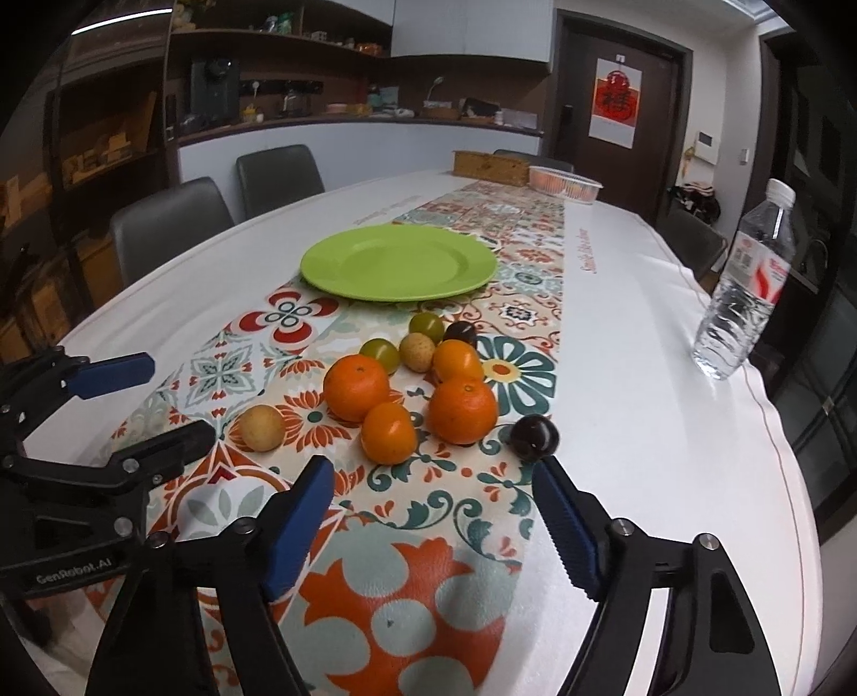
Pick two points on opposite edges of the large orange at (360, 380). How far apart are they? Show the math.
Physical size ≈ 3.9 cm
Endpoints: (329, 408), (380, 364)
Size in pixels = sqrt((380 - 329)^2 + (408 - 364)^2) = 67 px
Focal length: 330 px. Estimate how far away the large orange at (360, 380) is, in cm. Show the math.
Depth = focal length * physical size / size in pixels = 330 * 3.9 / 67 = 19.2 cm
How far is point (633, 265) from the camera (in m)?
0.472
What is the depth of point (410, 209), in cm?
58.6
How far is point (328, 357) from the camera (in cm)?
23.8
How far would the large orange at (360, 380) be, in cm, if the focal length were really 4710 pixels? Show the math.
Depth = focal length * physical size / size in pixels = 4710 * 3.9 / 67 = 274.2 cm
